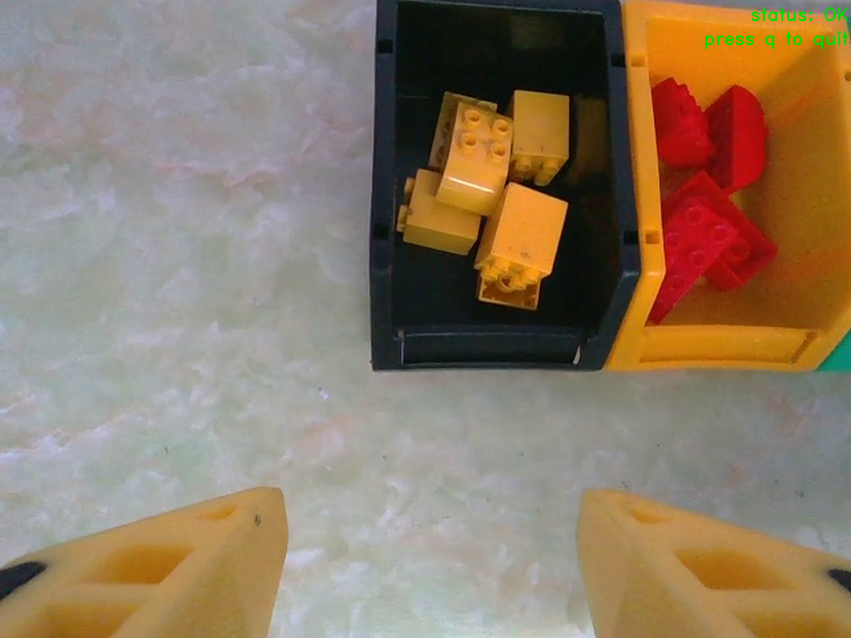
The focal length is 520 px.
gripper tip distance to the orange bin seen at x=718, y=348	23 centimetres
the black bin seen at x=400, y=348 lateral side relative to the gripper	Left
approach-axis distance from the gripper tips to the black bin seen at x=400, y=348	14 centimetres
